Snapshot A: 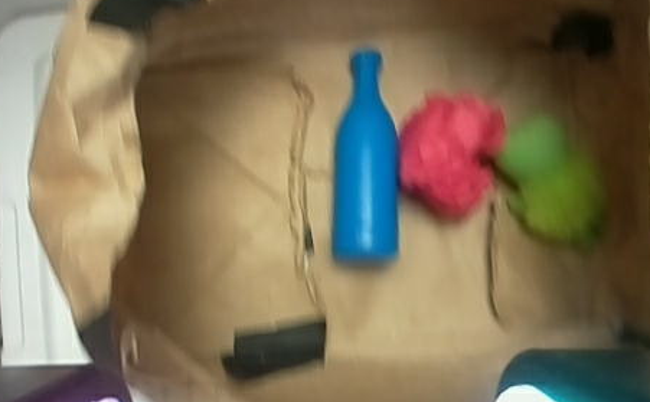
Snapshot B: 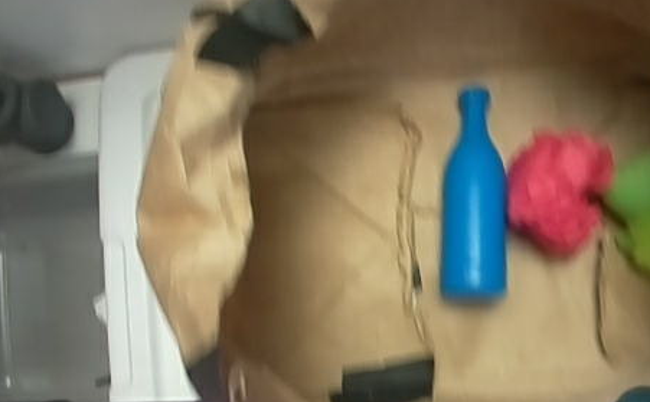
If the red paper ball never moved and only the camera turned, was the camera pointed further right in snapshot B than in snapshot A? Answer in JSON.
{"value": "no"}
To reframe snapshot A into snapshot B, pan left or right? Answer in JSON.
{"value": "left"}
